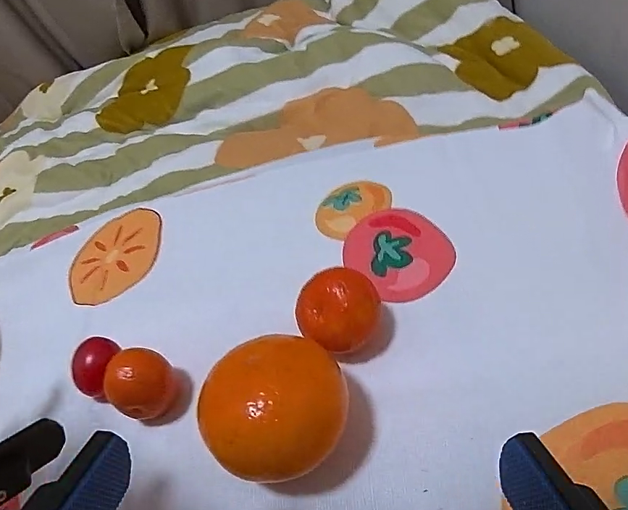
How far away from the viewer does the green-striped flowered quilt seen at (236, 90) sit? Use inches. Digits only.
28.3

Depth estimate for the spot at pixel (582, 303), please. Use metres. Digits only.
0.187

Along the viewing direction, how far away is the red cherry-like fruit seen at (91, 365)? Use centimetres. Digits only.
20.9

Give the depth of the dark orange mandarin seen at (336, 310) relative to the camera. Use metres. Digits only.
0.186

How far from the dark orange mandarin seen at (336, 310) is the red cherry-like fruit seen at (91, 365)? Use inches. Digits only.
5.2

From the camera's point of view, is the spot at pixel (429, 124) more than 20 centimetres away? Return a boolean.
True

